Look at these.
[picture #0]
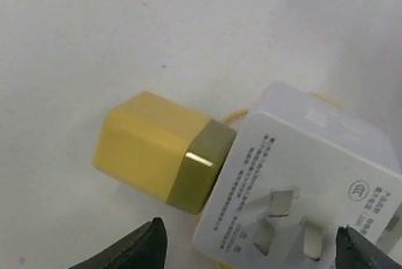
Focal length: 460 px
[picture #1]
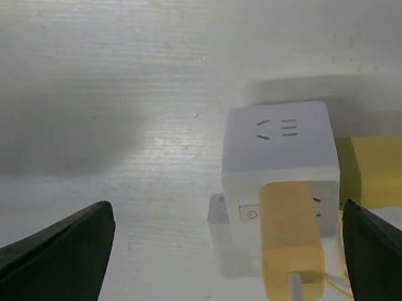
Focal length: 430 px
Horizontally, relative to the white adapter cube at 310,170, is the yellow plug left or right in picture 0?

Left.

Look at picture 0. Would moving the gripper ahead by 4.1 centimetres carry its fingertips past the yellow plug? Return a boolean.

True

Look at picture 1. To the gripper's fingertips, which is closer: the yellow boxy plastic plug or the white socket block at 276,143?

The yellow boxy plastic plug.

